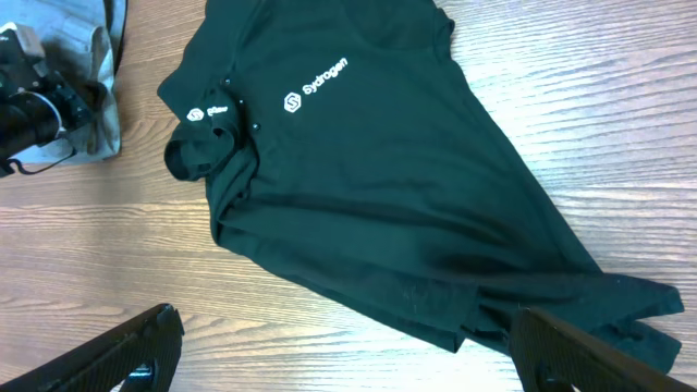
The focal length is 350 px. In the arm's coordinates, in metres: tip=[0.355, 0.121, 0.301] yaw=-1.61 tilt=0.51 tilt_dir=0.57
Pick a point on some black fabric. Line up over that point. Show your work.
Black fabric: pixel (376, 195)
Where the gripper would land: (432, 222)
Error right in the image ≈ -0.062 m
Error up in the image ≈ 0.028 m
Image right, in the arm's axes = (cos(yaw), sin(yaw)) = (cos(-1.61), sin(-1.61)) = (-0.039, -0.999)
Image up, in the arm's axes = (-sin(yaw), cos(yaw)) = (0.999, -0.039)
Move = error right × image right + error up × image up = -0.062 × (-0.039, -0.999) + 0.028 × (0.999, -0.039) = (0.030, 0.061) m
New position = tip + move = (0.355, 0.121) + (0.030, 0.061) = (0.385, 0.182) m
Length of the move = √(0.030² + 0.061²) = 0.068 m
Lined up before moving (within 0.02 m)? 0.068 ≥ 0.02, so no
